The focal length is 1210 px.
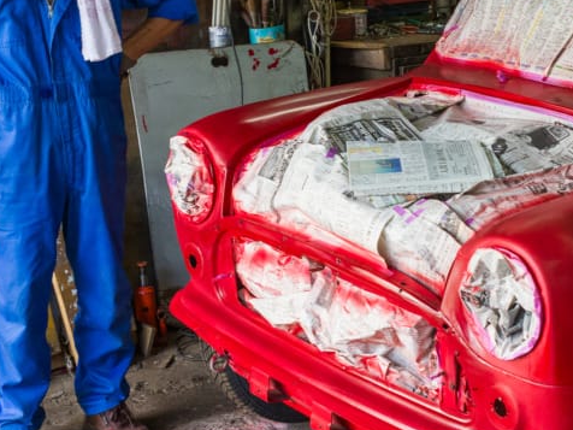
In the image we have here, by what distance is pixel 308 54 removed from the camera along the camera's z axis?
5.41 m

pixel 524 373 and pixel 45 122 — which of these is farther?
pixel 45 122

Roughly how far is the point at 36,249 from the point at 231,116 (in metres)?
0.64

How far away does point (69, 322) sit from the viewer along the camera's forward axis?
4.30m

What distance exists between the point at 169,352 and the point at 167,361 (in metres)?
0.10

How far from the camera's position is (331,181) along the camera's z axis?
2871 mm

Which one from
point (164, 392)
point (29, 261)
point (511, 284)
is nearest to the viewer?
point (511, 284)

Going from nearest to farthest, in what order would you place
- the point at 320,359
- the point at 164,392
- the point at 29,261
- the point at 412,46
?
the point at 320,359, the point at 29,261, the point at 164,392, the point at 412,46

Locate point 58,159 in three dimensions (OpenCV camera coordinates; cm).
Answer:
(-61, -15, 338)

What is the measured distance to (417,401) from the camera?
262cm

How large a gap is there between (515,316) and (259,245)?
0.94 meters

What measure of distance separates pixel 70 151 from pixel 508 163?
1231 mm

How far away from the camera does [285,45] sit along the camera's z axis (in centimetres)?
489

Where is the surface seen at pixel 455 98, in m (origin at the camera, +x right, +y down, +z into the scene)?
(0.49, -0.34, 3.50)

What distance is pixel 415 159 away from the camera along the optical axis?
288cm

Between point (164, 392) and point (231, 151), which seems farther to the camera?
point (164, 392)

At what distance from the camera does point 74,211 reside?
138 inches

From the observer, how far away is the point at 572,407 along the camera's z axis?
228 centimetres

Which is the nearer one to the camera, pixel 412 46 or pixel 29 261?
pixel 29 261

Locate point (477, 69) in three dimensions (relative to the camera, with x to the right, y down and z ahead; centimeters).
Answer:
(56, -43, 356)

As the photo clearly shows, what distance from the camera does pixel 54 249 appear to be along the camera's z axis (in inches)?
137

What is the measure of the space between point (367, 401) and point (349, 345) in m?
0.16

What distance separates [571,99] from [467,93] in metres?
0.39
